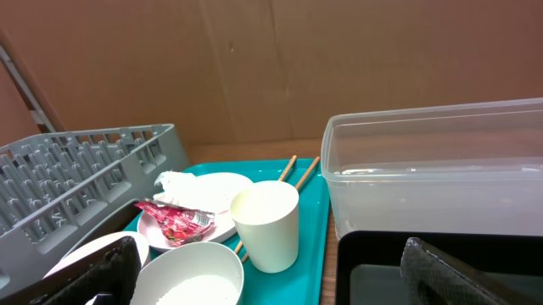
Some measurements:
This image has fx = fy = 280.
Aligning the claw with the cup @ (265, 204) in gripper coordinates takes 1 centimeter left and 13 centimeters down.
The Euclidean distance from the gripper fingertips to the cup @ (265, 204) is 24 centimeters.
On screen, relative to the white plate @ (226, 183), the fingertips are lower.
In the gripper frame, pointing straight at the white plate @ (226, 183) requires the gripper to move down.
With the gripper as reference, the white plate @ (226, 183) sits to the left.
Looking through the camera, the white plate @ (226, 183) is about 49 centimeters away.
